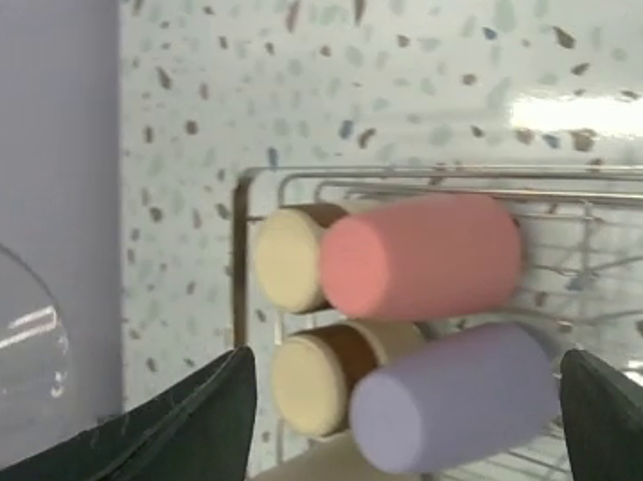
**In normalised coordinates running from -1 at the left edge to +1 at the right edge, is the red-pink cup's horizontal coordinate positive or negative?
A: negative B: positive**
B

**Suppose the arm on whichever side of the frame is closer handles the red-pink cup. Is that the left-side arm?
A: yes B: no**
B

